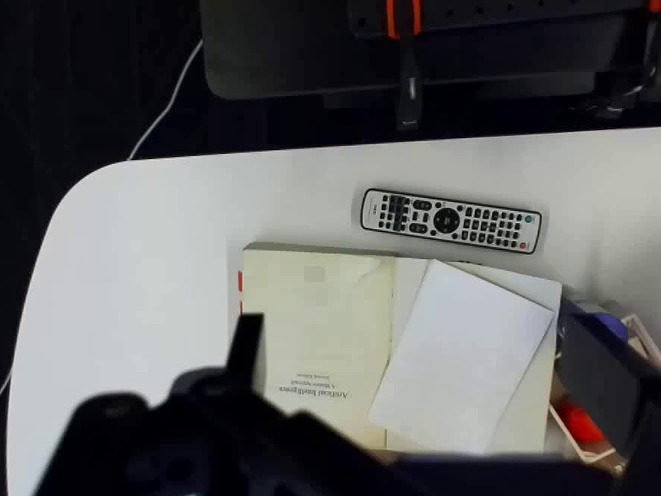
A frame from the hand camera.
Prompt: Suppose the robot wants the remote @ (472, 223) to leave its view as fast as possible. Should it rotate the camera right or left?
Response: Left.

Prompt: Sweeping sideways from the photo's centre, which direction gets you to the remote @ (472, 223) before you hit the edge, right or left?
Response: Right.

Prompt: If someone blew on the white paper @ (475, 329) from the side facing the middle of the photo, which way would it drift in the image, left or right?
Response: Right.

